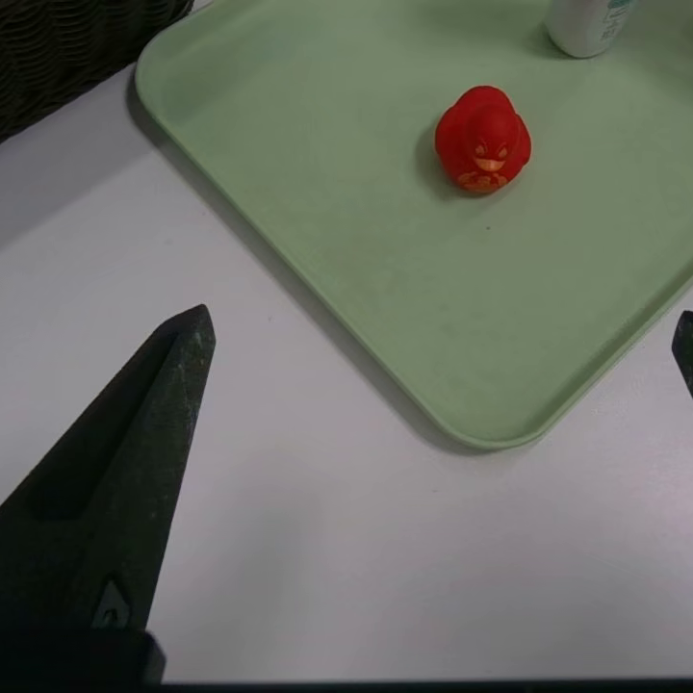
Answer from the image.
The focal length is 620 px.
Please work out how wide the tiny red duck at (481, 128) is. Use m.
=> 0.041 m.
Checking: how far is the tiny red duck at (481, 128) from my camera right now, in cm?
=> 27.6 cm.
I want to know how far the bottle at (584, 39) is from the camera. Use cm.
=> 32.9 cm.
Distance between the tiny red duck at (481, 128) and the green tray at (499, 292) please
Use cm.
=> 7.4 cm.
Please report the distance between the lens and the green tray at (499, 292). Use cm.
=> 29.4 cm.
